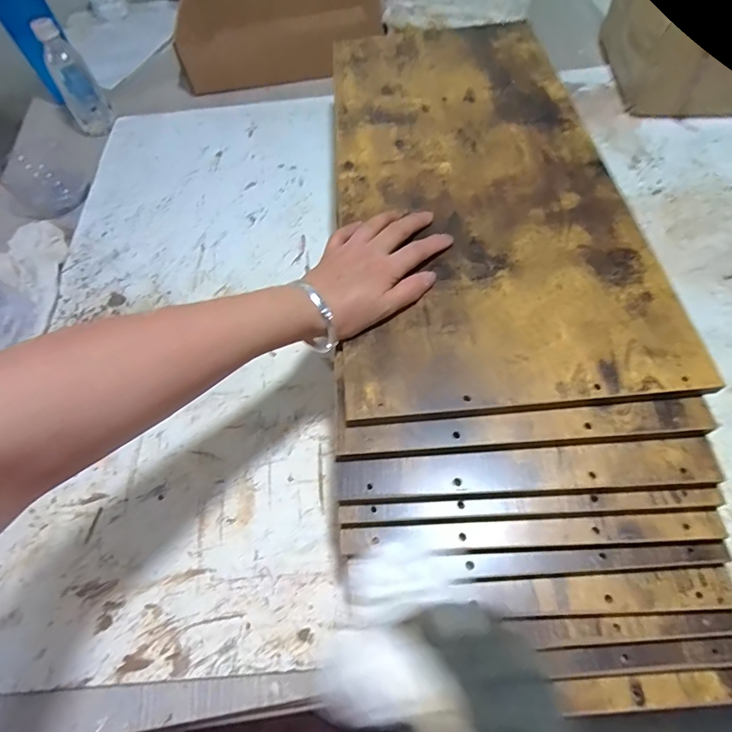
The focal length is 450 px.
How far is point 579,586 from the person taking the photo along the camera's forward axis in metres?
0.325

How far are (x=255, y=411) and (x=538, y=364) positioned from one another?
29.1 cm

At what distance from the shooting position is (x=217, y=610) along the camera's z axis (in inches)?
15.18

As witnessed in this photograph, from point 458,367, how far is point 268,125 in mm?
606

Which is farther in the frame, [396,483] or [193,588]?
[193,588]

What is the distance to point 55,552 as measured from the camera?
42.8 centimetres

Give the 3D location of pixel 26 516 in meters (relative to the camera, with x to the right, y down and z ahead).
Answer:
(-0.333, 0.148, 0.444)

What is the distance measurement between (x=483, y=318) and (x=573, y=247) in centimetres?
11.5

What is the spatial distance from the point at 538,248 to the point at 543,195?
0.073 metres

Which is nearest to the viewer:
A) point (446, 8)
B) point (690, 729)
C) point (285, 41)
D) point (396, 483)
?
point (396, 483)

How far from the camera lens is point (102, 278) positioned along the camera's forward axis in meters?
0.612

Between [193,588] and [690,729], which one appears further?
[690,729]

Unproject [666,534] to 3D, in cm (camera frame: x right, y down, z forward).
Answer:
(21.6, 12.1, 31.8)

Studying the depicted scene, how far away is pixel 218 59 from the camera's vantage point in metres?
0.833

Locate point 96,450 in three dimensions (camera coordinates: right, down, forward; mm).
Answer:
(-146, 46, 244)

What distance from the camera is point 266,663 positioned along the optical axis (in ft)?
1.190

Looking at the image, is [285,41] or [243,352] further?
[285,41]

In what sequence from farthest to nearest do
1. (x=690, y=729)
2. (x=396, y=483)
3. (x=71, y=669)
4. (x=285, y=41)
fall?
1. (x=690, y=729)
2. (x=285, y=41)
3. (x=71, y=669)
4. (x=396, y=483)

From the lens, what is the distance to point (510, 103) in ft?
1.689

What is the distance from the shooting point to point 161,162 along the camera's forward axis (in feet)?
2.381

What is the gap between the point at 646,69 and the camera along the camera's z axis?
0.625m

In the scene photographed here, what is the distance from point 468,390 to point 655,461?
143mm

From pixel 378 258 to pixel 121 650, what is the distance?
39.2 cm
